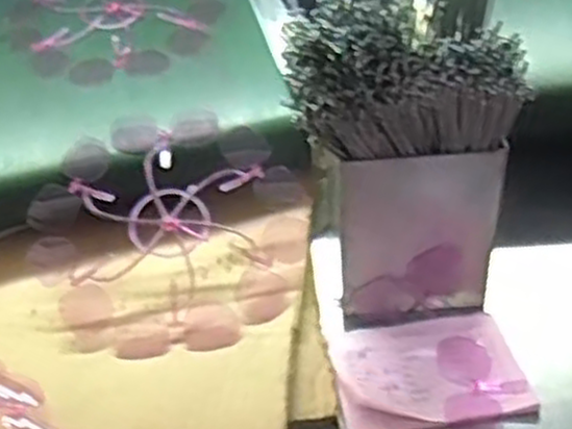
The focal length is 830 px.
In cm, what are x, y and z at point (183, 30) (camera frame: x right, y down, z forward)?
(-13.0, -23.4, 105.4)

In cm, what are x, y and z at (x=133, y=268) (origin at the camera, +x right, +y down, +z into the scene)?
(-16.0, 5.6, 86.9)

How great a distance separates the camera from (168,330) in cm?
82.5

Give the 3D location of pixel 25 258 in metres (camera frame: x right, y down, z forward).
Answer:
(-0.299, 0.051, 0.947)

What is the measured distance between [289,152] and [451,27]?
27.7 centimetres

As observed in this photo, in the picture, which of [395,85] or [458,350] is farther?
[458,350]

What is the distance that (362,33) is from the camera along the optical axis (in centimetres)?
63.2

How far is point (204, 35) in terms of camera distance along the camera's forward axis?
1049mm

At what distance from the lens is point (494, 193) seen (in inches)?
31.03

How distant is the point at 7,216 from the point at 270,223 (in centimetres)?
29.5

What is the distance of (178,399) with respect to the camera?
0.766 metres

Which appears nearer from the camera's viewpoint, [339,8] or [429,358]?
[339,8]

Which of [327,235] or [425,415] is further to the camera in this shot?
[327,235]

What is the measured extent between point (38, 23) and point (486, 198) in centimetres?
62.5

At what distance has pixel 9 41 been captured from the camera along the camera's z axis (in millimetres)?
1050

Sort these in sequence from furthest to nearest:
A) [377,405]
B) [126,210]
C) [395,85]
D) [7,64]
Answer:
[7,64], [126,210], [377,405], [395,85]

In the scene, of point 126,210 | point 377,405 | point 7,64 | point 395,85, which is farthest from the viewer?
point 7,64

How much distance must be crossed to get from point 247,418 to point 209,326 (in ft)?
0.394

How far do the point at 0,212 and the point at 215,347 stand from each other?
11.71 inches

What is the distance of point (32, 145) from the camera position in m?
0.936

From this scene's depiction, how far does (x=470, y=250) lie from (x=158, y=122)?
1.256 feet

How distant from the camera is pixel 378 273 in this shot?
839mm

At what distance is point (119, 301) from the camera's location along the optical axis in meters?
0.846
